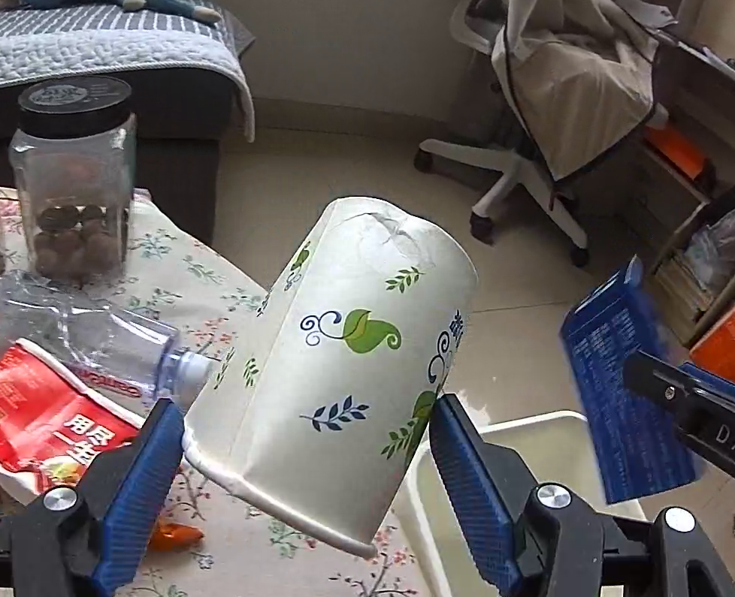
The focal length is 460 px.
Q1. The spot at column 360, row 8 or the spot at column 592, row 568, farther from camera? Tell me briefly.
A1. The spot at column 360, row 8 lies farther out.

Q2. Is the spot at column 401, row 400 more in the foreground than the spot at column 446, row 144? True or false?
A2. True

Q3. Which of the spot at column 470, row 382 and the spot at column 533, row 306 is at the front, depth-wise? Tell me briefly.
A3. The spot at column 470, row 382 is closest.

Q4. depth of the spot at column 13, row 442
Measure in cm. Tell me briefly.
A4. Around 19.3 centimetres.

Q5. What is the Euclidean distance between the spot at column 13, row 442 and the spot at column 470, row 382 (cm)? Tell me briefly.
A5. Somewhere around 68.7 centimetres.

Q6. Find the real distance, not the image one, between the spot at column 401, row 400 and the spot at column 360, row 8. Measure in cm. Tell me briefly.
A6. ~128.1 centimetres

